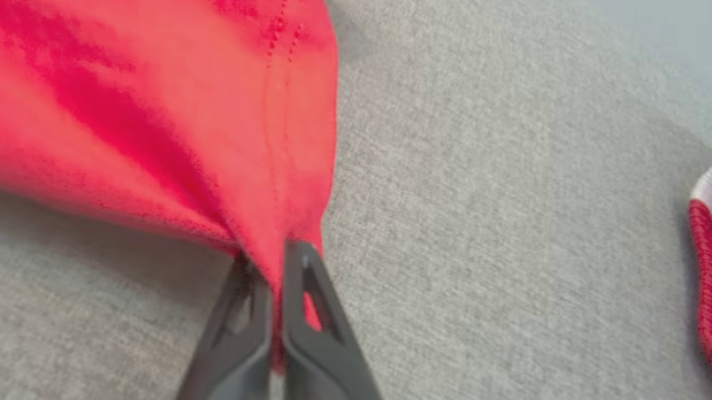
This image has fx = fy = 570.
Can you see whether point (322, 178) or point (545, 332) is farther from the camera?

Point (545, 332)

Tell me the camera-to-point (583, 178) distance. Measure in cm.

Approximately 20.7 centimeters

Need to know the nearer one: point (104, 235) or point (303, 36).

Point (104, 235)

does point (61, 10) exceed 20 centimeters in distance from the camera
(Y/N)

N

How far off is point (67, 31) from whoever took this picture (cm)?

Approximately 11.3 centimeters

